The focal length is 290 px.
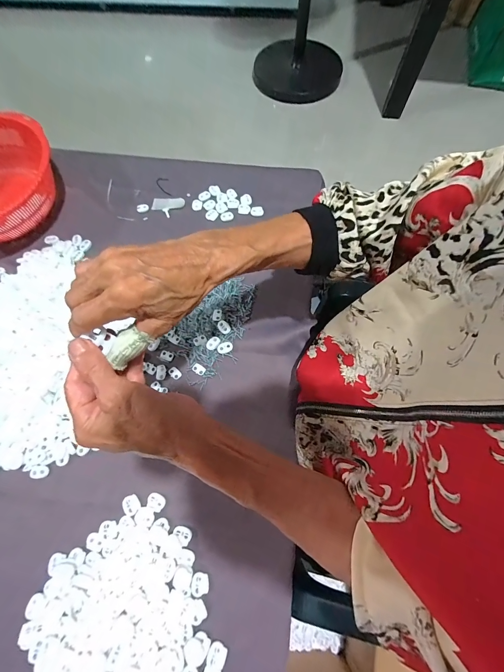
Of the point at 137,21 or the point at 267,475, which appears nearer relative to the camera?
the point at 267,475

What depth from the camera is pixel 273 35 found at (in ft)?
4.800

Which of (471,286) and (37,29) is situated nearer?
(471,286)

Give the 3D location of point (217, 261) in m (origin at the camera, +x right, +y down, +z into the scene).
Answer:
(-0.028, -0.060, 0.239)

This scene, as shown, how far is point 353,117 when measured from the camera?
141.3cm

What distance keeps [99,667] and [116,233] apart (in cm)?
56.0

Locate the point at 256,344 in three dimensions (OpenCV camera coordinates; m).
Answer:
(0.007, 0.013, 0.433)

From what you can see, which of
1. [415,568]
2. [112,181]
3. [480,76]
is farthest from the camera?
[480,76]

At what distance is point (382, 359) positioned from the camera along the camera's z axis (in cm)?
31.8

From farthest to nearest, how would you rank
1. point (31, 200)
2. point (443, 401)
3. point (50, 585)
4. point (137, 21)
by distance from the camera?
point (137, 21) → point (31, 200) → point (50, 585) → point (443, 401)

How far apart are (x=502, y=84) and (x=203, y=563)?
198.8 centimetres

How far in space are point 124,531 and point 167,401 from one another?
0.763 feet

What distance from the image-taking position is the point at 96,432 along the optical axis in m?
0.207

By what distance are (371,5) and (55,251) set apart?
1913 millimetres

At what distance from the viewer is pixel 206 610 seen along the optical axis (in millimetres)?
322

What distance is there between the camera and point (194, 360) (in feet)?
1.388

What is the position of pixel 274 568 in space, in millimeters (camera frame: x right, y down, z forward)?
(27, 274, 348)

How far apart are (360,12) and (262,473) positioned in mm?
2057

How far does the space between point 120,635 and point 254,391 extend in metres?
0.293

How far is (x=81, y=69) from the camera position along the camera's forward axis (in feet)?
5.097

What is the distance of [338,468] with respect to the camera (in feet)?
0.976

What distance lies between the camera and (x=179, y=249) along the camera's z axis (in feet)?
0.758

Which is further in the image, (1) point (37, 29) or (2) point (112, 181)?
(1) point (37, 29)
